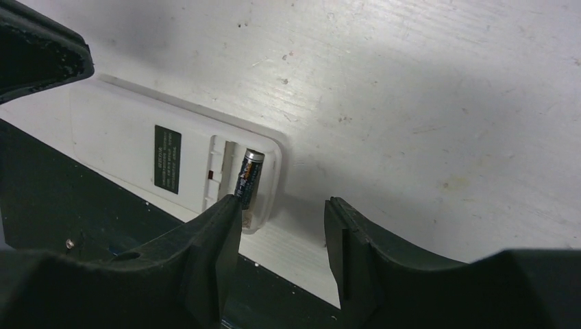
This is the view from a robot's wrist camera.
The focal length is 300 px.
Q1. How far is point x=136, y=125 from where the picture was taken?
A1. 16.2 cm

Q2. Find out if point x=265, y=266 is farther than 30 cm from the camera
Yes or no?
A2. No

Q3. What is the Euclidean distance between point x=265, y=266 and point x=554, y=161?
A3. 15.4 cm

Q4. Camera-to-point x=494, y=223 range?
A4. 13.3 cm

Q5. Which is farther away in this picture, point x=554, y=161 or point x=131, y=127?
A5. Point x=131, y=127

